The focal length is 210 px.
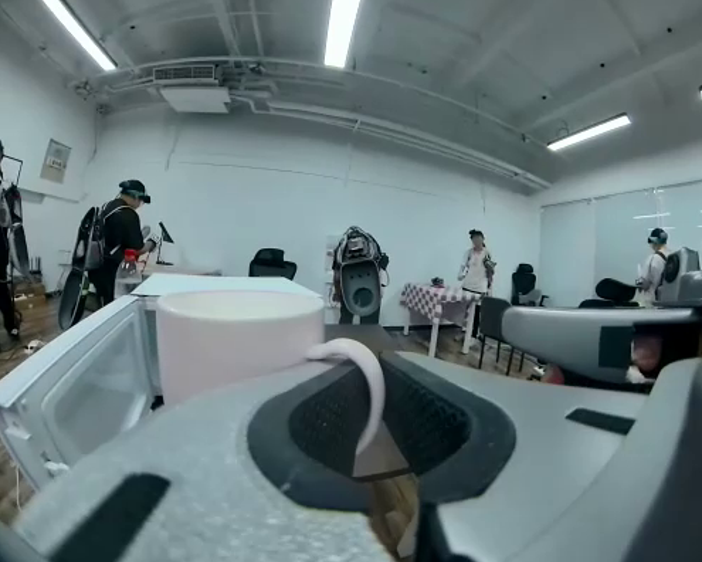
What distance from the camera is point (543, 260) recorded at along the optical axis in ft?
10.68

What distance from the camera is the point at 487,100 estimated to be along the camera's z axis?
2.25 meters

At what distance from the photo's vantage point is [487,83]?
1.91 metres

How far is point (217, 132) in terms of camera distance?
7.519ft

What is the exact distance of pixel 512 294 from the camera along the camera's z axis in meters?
3.48

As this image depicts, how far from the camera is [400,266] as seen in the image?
298.5 centimetres

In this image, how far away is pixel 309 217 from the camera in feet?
8.82

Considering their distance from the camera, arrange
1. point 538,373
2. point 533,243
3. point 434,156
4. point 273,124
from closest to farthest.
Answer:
point 538,373 → point 273,124 → point 434,156 → point 533,243

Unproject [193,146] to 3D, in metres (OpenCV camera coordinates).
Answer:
(-2.222, -1.737, 2.259)

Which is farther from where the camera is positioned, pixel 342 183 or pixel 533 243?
pixel 533 243

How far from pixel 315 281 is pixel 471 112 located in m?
3.38

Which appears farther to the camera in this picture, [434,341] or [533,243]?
[533,243]

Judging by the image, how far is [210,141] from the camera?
2293 mm

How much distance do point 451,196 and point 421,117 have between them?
4.352 feet

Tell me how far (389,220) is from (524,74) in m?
2.92

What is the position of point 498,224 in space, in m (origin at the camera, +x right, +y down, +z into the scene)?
(2.650, -0.949, 3.234)

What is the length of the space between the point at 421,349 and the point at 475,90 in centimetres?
383.9

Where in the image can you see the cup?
(237, 338)
